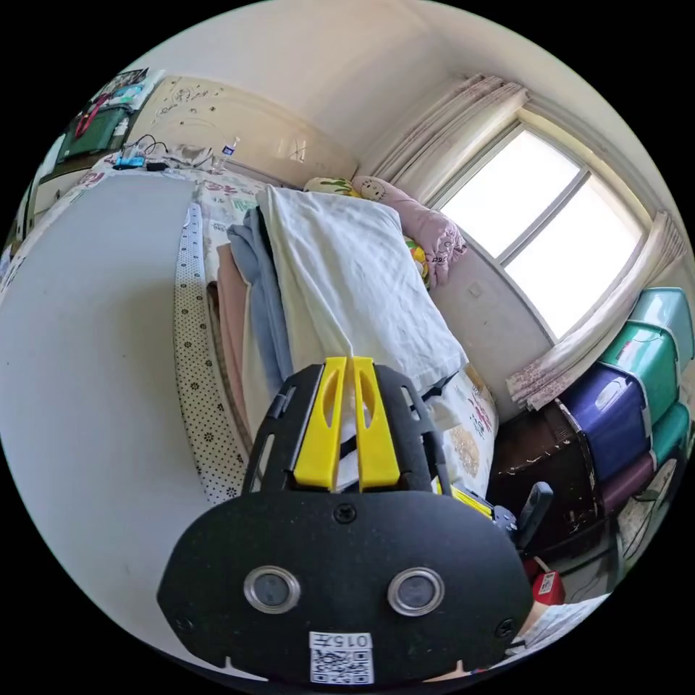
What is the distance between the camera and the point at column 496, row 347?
The point at column 496, row 347 sits about 100.9cm away.

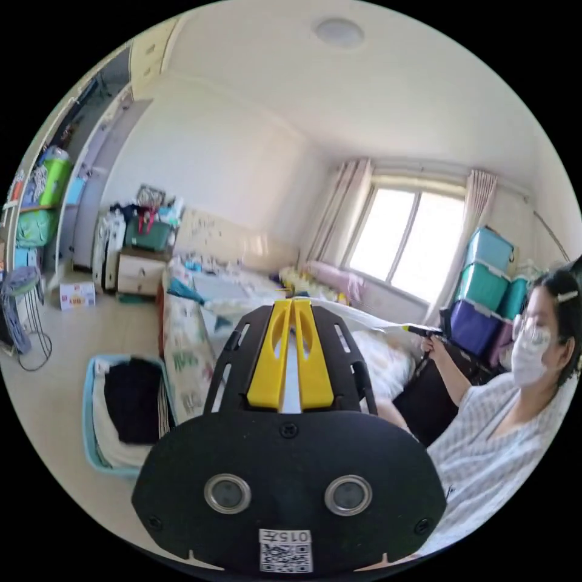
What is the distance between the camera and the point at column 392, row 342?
The point at column 392, row 342 sits about 155.5cm away.

